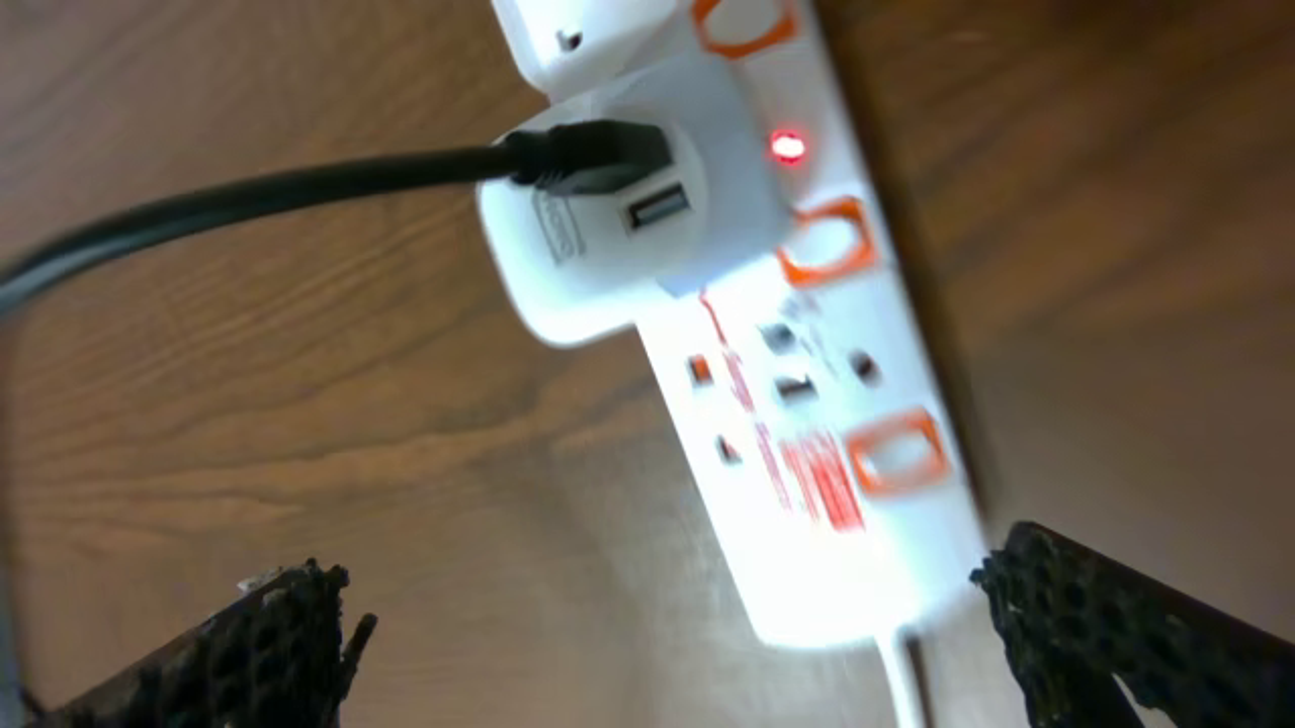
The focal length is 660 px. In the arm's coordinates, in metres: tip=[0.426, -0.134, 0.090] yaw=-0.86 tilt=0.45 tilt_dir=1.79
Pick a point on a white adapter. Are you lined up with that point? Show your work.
White adapter: at (603, 253)
Where the gripper would land: (768, 432)
Error right in the image ≈ -0.029 m
Error up in the image ≈ 0.046 m
Image right, in the arm's axes = (cos(yaw), sin(yaw)) = (cos(-0.86), sin(-0.86)) = (0.652, -0.758)
Image up, in the arm's axes = (-sin(yaw), cos(yaw)) = (0.758, 0.652)
Move = error right × image right + error up × image up = -0.029 × (0.652, -0.758) + 0.046 × (0.758, 0.652) = (0.016, 0.052) m
Target = tip + move = (0.426, -0.134) + (0.016, 0.052) = (0.442, -0.082) m
Distance to move = √(0.016² + 0.052²) = 0.054 m
Lined up (within 0.02 m)? 0.054 ≥ 0.02, so no
